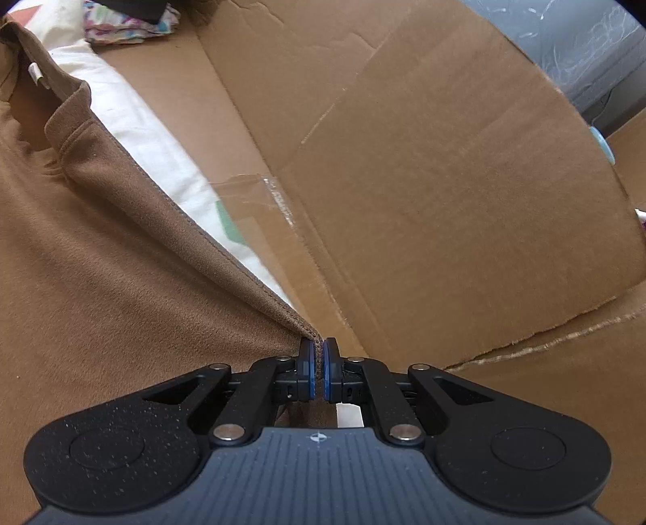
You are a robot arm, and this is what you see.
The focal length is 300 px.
- How much is the distance from the brown shirt seen at (x=101, y=259) to the surface at (x=477, y=72)? Roughly is fine.
- approx. 21 centimeters
- The brown shirt seen at (x=101, y=259) and the surface at (x=279, y=22): which of them is farther from the lens?
- the surface at (x=279, y=22)
- Need depth of the surface at (x=477, y=72) from the camera. Roughly is fine.
- approx. 11 centimeters
- How far off is the surface at (x=465, y=61) from whoever took this picture? Roughly is fine.
- approx. 11 centimeters
- Based on this photo, what's the distance between the surface at (x=93, y=445) and the surface at (x=279, y=22)? Roughly is fine.
- approx. 28 centimeters
- Figure out whether the surface at (x=349, y=127) or the surface at (x=283, y=341) is nearer the camera.
- the surface at (x=283, y=341)
- Work out which of the surface at (x=257, y=134) and the surface at (x=93, y=445) is closer to the camera.
- the surface at (x=93, y=445)
- Please determine how far apart the surface at (x=283, y=341) and the surface at (x=465, y=61) are. Roughly is fine.
- approx. 18 centimeters
